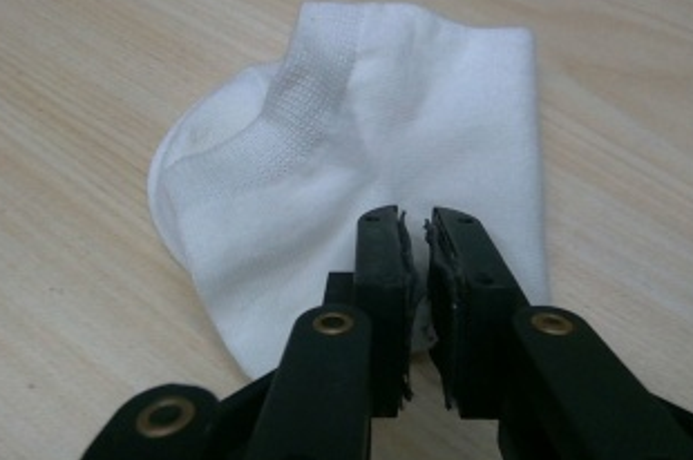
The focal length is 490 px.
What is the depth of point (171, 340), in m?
0.111
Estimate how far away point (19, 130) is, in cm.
13.1
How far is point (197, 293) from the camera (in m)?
0.100
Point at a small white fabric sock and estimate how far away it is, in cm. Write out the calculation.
Pixel: (387, 119)
Edge pixels: (156, 221), (535, 126)
Size in pixels = √((535 − 156)² + (221 − 126)²) = 391 px
Actual size ≈ 9.3 cm
Depth = focal length × actual size / size in pixels = 490 × 9.3 / 391 = 11.7 cm
